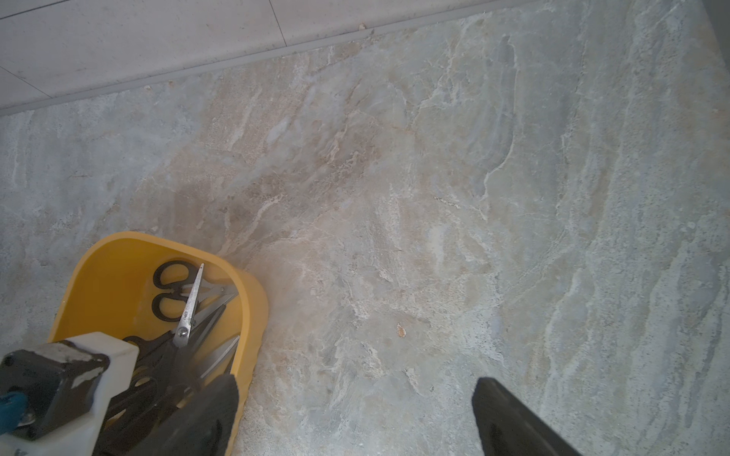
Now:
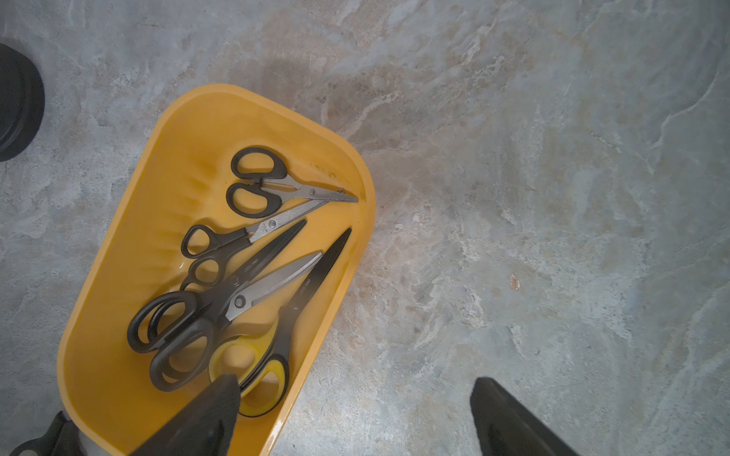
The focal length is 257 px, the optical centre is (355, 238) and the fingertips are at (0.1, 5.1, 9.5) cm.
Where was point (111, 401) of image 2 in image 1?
out of view
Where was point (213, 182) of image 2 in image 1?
[139, 297]
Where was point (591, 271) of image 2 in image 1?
[459, 308]
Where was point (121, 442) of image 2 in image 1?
out of view
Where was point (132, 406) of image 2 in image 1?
out of view
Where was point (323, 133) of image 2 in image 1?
[209, 258]
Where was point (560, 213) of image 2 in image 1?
[425, 265]
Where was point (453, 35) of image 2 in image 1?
[317, 143]
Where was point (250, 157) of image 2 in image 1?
[169, 269]
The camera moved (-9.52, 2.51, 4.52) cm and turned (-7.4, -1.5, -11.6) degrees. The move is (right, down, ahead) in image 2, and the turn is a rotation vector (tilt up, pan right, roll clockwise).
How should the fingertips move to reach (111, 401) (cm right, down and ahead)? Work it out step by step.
In image 1: out of view, so can't triangulate
Estimated depth ≈ 19.2 cm
Right of the camera ≈ -18.3 cm
Down from the camera ≈ 11.4 cm
Offset = (right, down, depth) - fingertips = (-18.3, 11.4, 19.2) - (0.1, 5.1, 9.5) = (-18.4, 6.3, 9.7) cm
Between the fingers? no
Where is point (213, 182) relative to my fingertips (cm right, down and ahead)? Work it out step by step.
In image 1: (139, 297)
Lens distortion: small
Corrected for the turn = (139, 297) rotated by (7.4, 1.5, 11.6) degrees = (148, 220)
Disparity in x = 148 - 213 = -65 px
Pixels from centre = 148 - 355 = -207 px
Depth = (focal length · move right - pixels from centre · move ahead) / disparity = (257 · (-9.52) - (-207) · 4.52) / (-65) = (-2446.64 - (-935.64)) / (-65) = -1511 / (-65) = 23.2 cm
Right of the camera ≈ -12.8 cm
Down from the camera ≈ -4.7 cm
Offset = (right, down, depth) - fingertips = (-12.8, -4.7, 23.2) - (0.1, 5.1, 9.5) = (-12.9, -9.8, 13.7) cm
Between the fingers? no
